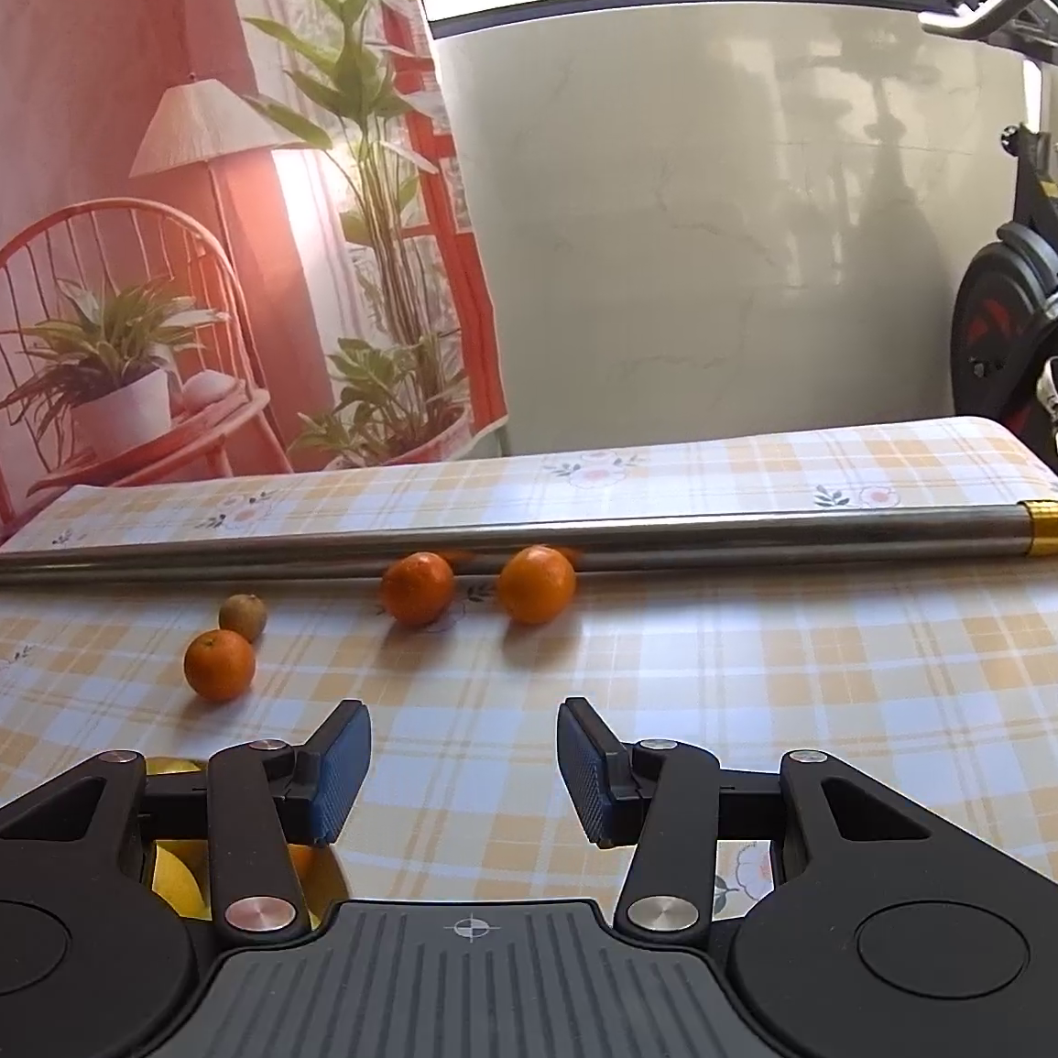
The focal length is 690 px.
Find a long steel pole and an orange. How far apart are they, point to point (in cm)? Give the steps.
Long steel pole: at (1036, 527), depth ~ 26.7 cm
Orange: at (538, 580), depth ~ 32.5 cm
Gap across the image ~ 26.8 cm
Depth gap = 32.5 - 26.7 = 5.8 cm
Straight-line distance = sqrt(gap across the image**2 + depth gap**2) = sqrt(26.8**2 + 5.8**2) = 27.4 cm
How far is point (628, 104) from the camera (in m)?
1.084
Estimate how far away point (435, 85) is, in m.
1.007
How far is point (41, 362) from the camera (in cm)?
70.6
